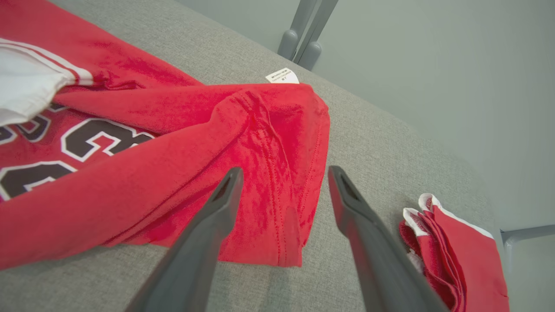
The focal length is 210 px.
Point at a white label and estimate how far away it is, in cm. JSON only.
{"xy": [284, 76], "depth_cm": 20.8}
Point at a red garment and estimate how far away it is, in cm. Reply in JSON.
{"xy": [130, 198], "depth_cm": 12.4}
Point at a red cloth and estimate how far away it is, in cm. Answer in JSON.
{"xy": [453, 245], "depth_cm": 19.3}
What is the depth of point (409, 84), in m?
0.561
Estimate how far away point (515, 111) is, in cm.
51.2
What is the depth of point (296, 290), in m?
0.173
